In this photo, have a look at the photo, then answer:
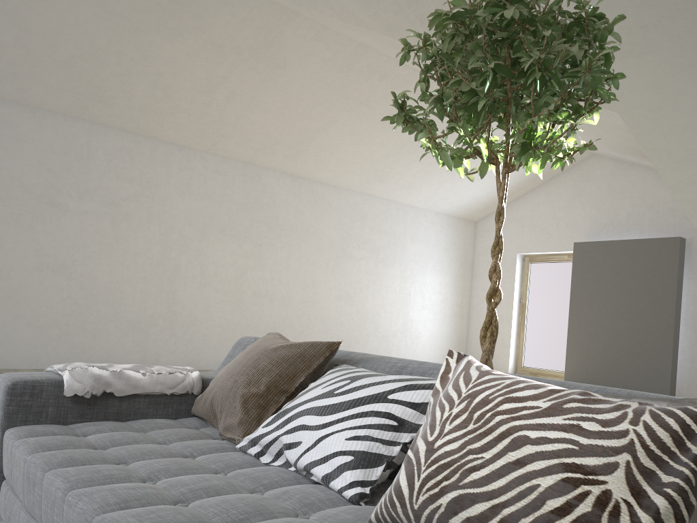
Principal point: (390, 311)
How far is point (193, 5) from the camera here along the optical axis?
5516 mm

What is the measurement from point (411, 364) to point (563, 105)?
1.00 metres

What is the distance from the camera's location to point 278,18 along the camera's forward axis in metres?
5.82

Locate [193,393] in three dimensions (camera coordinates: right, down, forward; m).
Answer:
(-0.69, 0.29, 2.12)

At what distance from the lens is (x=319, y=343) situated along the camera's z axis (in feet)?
5.96

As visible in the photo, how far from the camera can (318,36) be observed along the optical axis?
6139 millimetres

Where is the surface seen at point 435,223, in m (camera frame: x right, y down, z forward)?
(0.78, -1.54, 10.52)

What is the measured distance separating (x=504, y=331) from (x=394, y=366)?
9075mm

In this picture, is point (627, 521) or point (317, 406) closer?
point (627, 521)

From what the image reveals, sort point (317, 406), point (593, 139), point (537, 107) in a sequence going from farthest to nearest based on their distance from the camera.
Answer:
1. point (593, 139)
2. point (537, 107)
3. point (317, 406)

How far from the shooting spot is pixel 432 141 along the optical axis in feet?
6.81

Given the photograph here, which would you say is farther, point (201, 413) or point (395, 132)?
point (395, 132)

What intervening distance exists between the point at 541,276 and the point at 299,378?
907 centimetres

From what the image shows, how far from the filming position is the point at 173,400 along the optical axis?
2.08 metres

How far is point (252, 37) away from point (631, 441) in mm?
6154

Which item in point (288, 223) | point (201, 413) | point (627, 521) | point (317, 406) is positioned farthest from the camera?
point (288, 223)

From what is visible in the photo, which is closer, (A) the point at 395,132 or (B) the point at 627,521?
(B) the point at 627,521

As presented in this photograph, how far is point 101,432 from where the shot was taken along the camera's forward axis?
5.78ft

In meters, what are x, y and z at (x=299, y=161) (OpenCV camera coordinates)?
(-1.25, -2.06, 8.25)

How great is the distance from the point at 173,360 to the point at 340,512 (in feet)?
22.5

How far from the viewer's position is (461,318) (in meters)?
11.1

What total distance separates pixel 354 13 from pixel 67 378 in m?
4.51

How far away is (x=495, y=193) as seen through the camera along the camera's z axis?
33.6 ft
